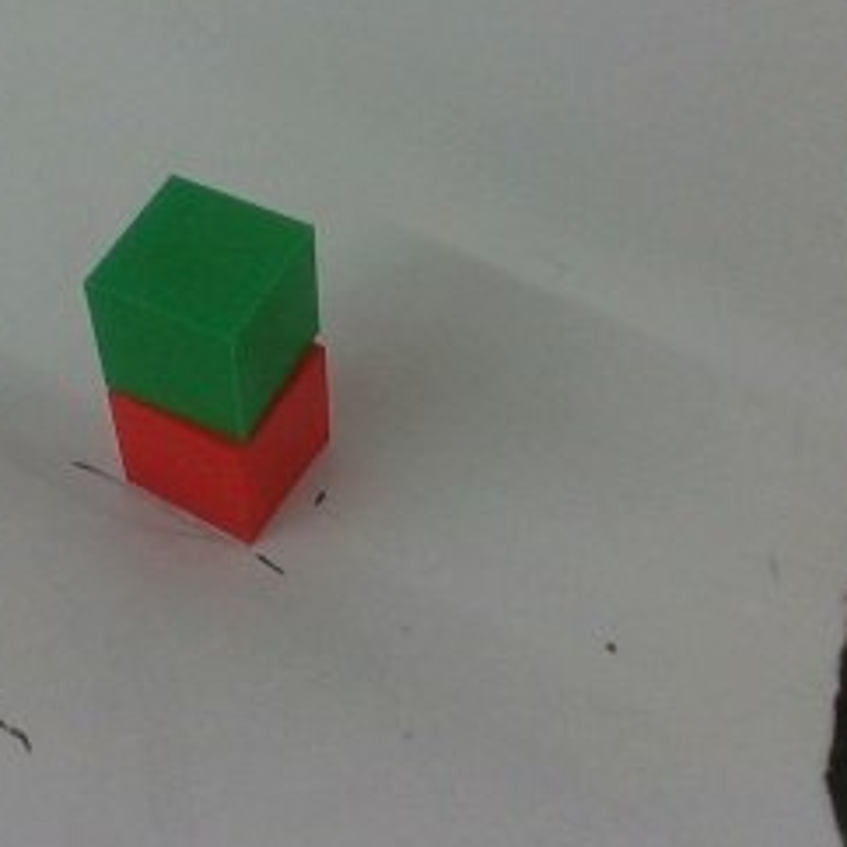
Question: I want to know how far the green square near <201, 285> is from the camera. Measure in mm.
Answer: 455 millimetres

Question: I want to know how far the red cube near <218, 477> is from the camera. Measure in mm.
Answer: 496 millimetres

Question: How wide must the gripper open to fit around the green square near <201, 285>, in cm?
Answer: 6.8 centimetres

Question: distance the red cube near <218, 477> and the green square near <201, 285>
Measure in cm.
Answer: 7.4 centimetres

